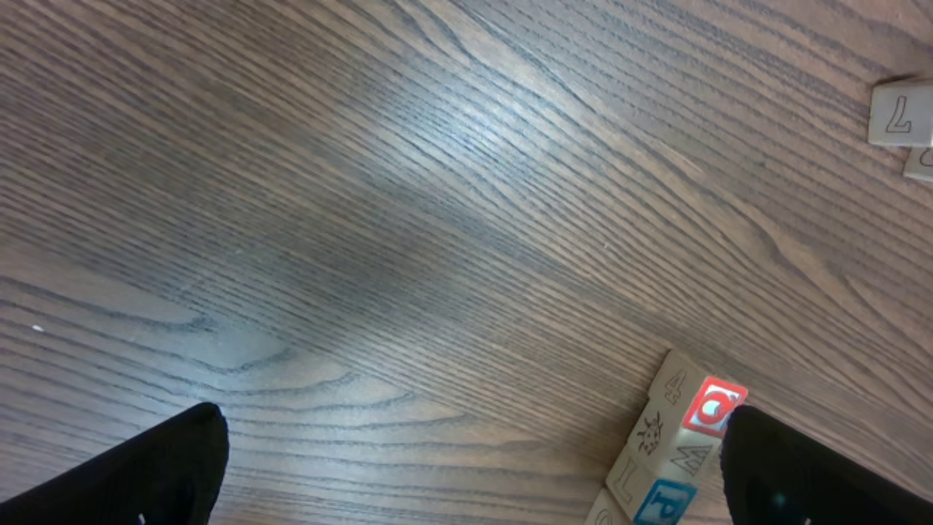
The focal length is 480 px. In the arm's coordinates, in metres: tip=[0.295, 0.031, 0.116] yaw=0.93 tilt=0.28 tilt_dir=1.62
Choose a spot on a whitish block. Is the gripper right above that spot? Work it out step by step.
Whitish block: at (901, 99)
Going straight down, the gripper lands at: (405, 262)
Gap right in the image ≈ 0.241 m
Gap up in the image ≈ 0.075 m
Image right, in the arm's axes = (cos(yaw), sin(yaw)) = (cos(0.93), sin(0.93)) = (0.598, 0.802)
Image up, in the arm's axes = (-sin(yaw), cos(yaw)) = (-0.802, 0.598)
Move = gap right * image right + gap up * image up = 0.241 * (0.598, 0.802) + 0.075 * (-0.802, 0.598) = (0.084, 0.238) m
New position = tip + move = (0.295, 0.031) + (0.084, 0.238) = (0.379, 0.269) m
Distance to move = sqrt(0.084^2 + 0.238^2) = 0.252 m
Lined up (within 0.02 m)? 0.252 >= 0.02, so no
